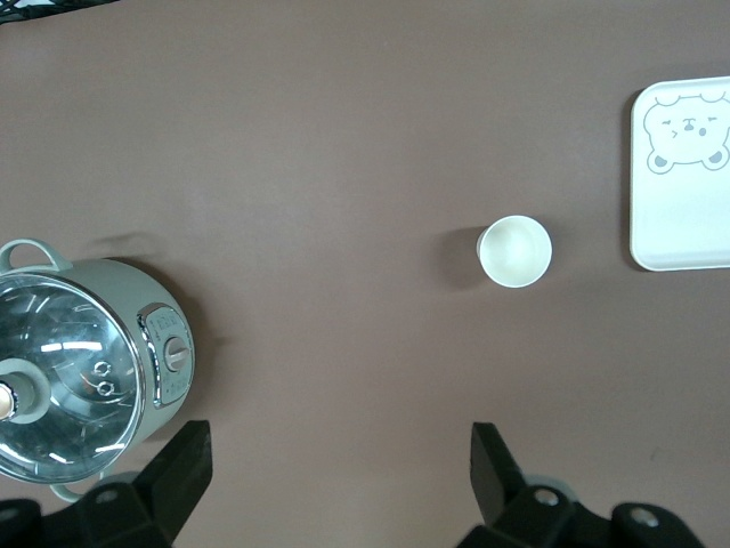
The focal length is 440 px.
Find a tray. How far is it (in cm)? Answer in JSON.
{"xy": [680, 119], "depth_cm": 52.0}
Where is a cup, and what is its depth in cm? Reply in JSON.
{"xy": [513, 248], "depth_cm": 55.5}
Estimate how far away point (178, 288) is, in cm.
59.7
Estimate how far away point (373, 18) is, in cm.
53.4
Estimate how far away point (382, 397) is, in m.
0.595
